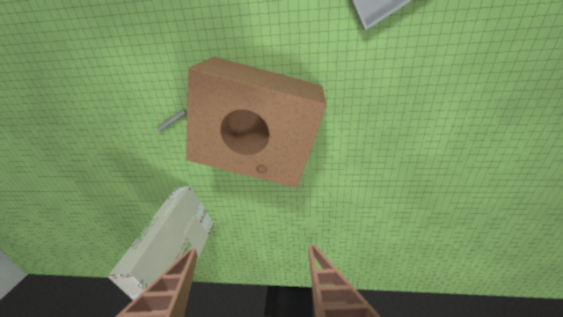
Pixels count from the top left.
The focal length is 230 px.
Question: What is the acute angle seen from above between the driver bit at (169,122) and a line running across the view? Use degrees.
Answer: approx. 32 degrees

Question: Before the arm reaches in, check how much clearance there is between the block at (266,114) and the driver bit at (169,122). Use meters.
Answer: approx. 0.023 m

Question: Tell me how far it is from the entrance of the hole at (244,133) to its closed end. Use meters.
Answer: approx. 0.025 m

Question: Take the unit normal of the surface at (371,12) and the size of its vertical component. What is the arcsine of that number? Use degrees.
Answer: approx. 90 degrees

